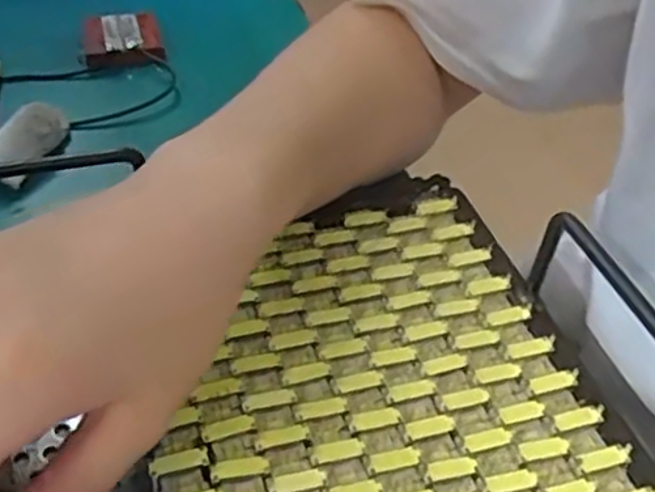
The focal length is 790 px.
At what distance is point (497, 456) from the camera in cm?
28.0

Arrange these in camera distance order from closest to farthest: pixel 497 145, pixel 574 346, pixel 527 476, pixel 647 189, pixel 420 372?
pixel 527 476 → pixel 420 372 → pixel 647 189 → pixel 574 346 → pixel 497 145

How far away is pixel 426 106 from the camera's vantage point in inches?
15.26

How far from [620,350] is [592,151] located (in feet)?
0.922

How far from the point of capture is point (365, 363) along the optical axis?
0.998ft

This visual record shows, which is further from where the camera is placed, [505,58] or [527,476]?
[505,58]

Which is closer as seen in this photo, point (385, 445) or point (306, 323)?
point (385, 445)

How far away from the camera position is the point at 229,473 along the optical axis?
0.265 meters

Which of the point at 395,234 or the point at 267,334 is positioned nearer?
the point at 267,334

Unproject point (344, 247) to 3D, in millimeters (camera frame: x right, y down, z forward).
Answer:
(7, 1, 347)

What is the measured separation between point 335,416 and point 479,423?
0.050m

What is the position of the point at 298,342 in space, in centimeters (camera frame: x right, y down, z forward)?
(-1.1, 3.7, 30.8)

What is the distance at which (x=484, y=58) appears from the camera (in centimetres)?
36.3

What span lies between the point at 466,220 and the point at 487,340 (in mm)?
68

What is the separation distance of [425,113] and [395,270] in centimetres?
8.9

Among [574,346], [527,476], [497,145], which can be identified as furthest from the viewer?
[497,145]

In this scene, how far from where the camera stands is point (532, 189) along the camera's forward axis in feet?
2.052

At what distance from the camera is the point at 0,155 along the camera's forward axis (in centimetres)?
38.2

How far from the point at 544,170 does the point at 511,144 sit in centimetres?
3.2

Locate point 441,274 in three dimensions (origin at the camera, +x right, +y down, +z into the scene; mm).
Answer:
(47, 12, 341)

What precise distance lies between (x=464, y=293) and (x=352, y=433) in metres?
0.085

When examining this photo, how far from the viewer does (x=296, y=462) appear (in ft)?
0.889

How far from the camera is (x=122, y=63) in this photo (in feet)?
1.547
